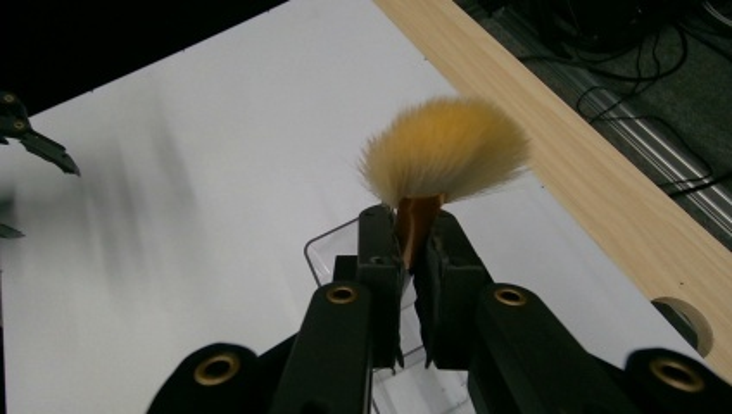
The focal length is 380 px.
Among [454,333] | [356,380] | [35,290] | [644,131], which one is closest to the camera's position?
[356,380]

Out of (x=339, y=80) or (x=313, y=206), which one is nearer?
(x=313, y=206)

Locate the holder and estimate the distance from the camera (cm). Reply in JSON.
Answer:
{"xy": [320, 250], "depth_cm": 24.0}

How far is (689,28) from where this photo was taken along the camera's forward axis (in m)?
1.39

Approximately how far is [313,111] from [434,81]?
0.457 ft

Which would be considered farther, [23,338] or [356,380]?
[23,338]

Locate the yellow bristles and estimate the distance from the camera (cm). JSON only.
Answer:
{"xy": [444, 159], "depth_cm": 8.1}

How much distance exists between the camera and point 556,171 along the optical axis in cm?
38.2

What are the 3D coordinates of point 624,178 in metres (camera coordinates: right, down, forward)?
(0.257, -0.028, 0.371)

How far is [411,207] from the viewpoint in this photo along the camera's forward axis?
0.09 meters

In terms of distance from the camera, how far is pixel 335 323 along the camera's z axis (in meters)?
0.06

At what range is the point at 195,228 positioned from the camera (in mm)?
373

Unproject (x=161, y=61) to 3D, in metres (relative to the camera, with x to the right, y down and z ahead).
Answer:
(-0.264, -0.189, 0.482)

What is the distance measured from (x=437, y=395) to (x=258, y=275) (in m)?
0.18

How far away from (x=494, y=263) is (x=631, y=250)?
5.18 inches

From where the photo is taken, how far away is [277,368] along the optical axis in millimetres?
63

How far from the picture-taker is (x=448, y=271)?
0.07m

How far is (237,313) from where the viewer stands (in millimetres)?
329

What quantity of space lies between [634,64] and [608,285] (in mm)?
1416
